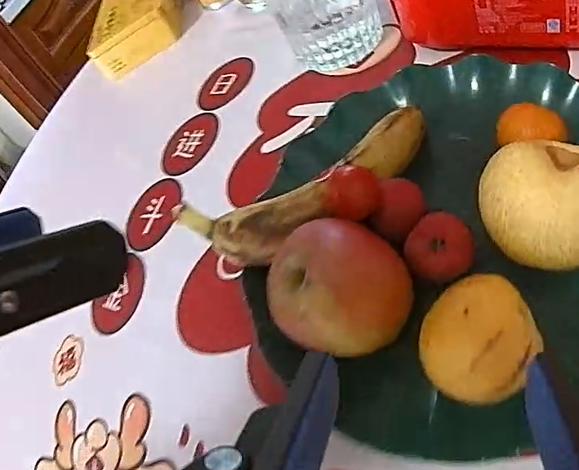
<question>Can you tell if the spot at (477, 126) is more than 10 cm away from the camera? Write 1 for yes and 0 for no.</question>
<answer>1</answer>
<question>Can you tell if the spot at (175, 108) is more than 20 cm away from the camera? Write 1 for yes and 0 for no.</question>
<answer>1</answer>
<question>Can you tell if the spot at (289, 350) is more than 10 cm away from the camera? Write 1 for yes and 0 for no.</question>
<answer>1</answer>
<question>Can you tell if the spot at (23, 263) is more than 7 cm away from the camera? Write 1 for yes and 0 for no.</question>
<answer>1</answer>
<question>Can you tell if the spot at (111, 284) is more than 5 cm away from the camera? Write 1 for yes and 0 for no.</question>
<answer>1</answer>
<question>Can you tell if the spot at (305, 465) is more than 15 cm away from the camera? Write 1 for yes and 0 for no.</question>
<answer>0</answer>
